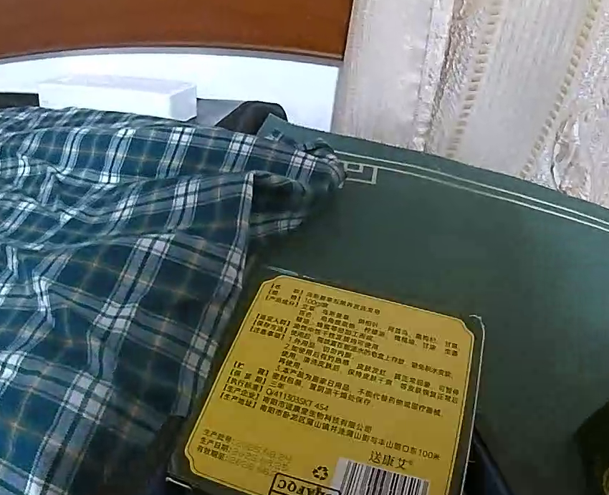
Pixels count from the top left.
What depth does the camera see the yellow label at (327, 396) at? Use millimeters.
Depth: 95mm.
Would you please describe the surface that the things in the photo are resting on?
They are on a dark green surface with a pale line border.
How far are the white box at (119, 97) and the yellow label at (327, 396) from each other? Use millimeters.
Best guess: 340mm.
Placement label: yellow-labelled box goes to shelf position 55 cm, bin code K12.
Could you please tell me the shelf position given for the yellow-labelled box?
55 cm
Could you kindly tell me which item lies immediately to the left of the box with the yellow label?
The plaid fabric is immediately to the left of the box with the yellow label.
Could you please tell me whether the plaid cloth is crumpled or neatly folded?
Crumpled
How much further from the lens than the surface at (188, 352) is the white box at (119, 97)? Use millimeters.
It's 183mm deeper.
